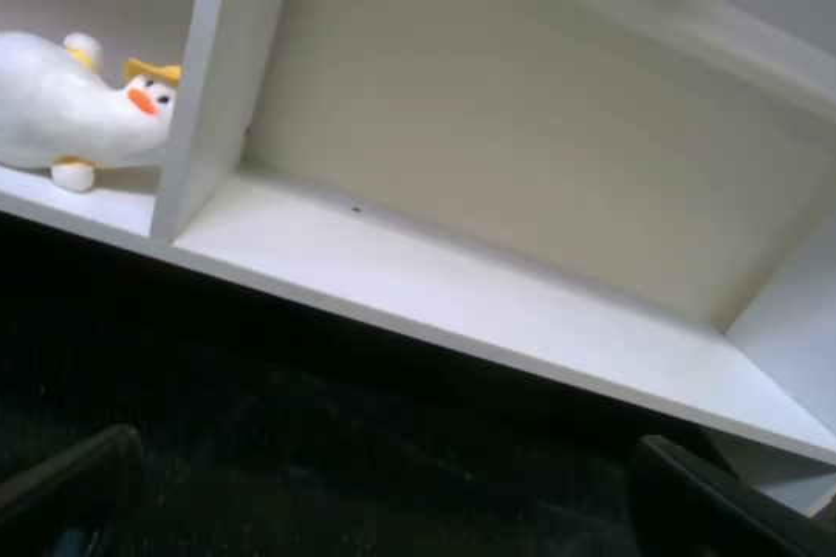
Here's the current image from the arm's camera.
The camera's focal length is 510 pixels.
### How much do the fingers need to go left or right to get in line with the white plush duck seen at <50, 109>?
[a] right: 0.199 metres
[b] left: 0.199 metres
b

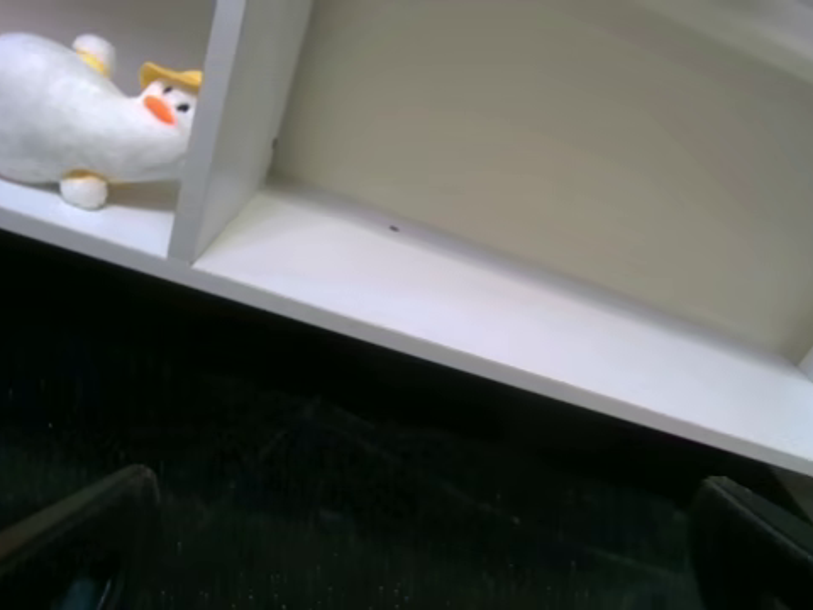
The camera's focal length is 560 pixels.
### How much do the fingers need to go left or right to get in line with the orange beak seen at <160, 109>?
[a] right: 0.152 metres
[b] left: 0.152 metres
b

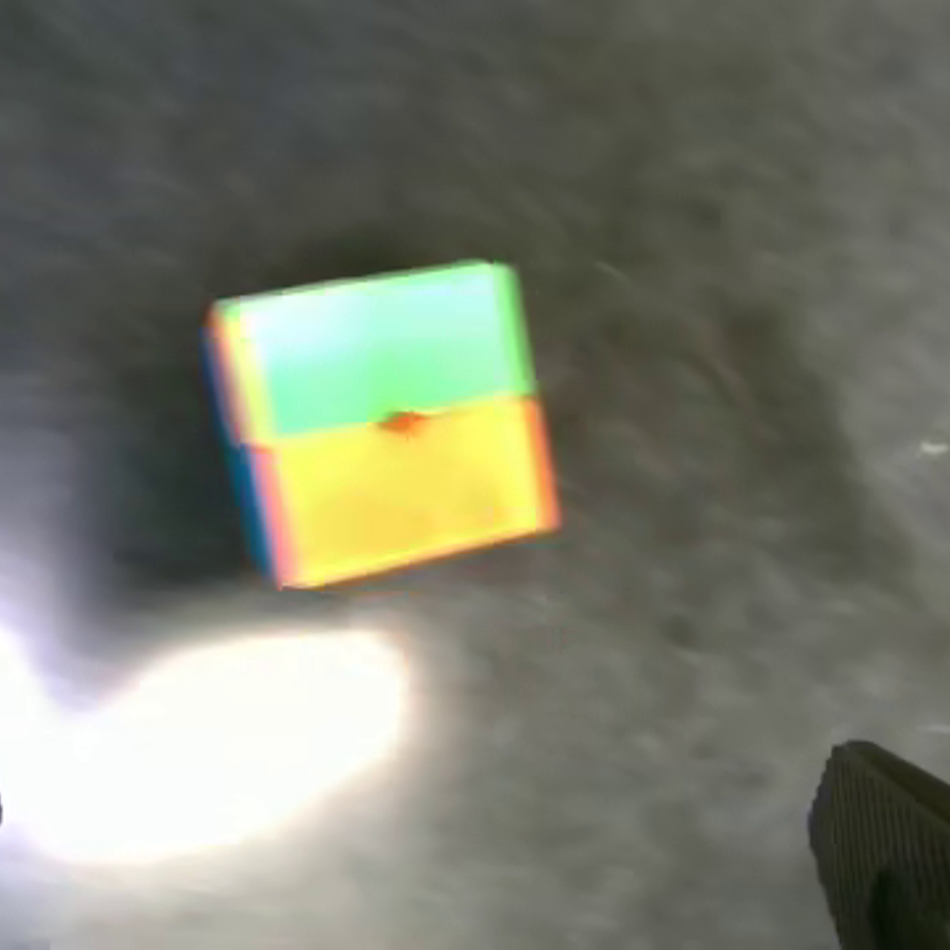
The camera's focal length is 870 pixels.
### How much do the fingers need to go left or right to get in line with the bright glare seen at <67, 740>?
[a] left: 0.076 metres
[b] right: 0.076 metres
a

